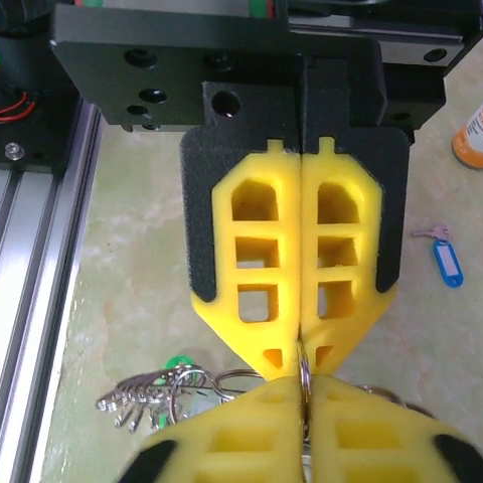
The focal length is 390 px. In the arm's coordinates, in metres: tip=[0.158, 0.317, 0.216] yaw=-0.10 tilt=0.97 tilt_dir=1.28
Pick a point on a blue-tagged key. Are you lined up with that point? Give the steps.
Blue-tagged key: at (446, 263)
Spot straight below the gripper: (225, 439)
Offset right in the picture ≈ 0.195 m
Offset up in the picture ≈ 0.149 m
Picture right, in the arm's axes = (cos(yaw), sin(yaw)) = (cos(-0.10), sin(-0.10)) = (0.995, -0.100)
Picture up, in the arm's axes = (-sin(yaw), cos(yaw)) = (0.100, 0.995)
Move = offset right · picture right + offset up · picture up = 0.195 · (0.995, -0.100) + 0.149 · (0.100, 0.995) = (0.209, 0.129) m
Target = tip + move = (0.158, 0.317) + (0.209, 0.129) = (0.367, 0.446) m
Distance to move = √(0.209² + 0.129²) = 0.246 m
Lined up (within 0.02 m)? 0.246 ≥ 0.02, so no
